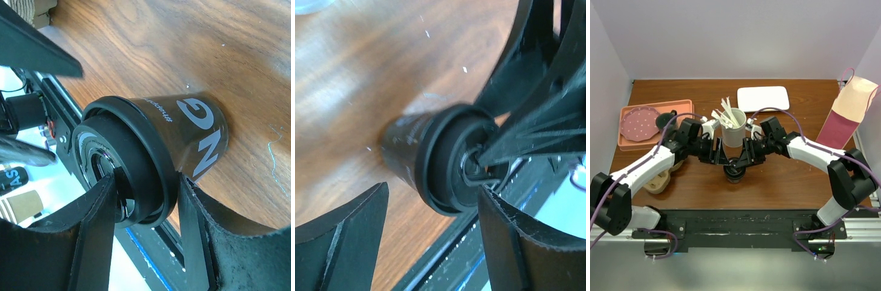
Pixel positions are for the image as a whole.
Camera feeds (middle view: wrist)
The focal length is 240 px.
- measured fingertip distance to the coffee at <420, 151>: 25 mm
